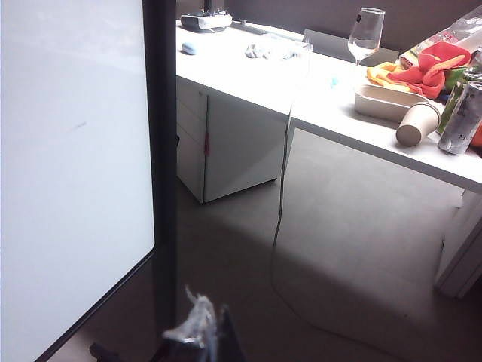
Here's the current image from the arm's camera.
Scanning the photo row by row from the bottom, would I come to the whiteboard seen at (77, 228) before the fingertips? No.
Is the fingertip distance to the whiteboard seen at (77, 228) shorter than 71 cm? Yes.
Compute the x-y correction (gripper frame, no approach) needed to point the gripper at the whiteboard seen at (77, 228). 18.1 cm left; 15.0 cm down.
